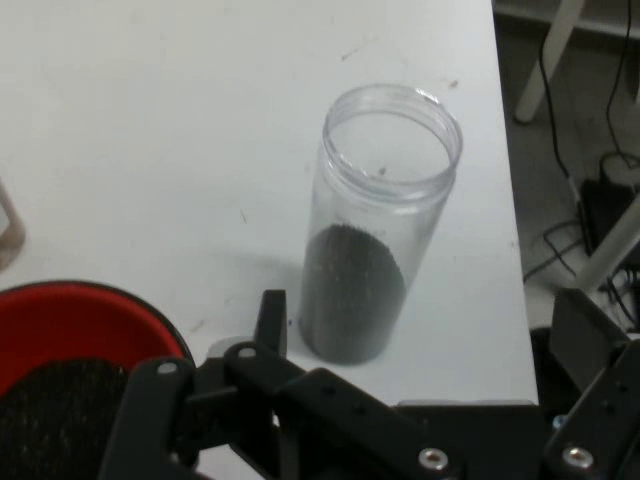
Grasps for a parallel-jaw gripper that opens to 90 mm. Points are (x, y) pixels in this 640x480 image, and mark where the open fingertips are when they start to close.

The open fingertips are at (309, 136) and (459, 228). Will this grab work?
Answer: Yes

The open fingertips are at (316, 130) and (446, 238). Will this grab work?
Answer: Yes

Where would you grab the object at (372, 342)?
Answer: [[297, 155], [469, 199]]

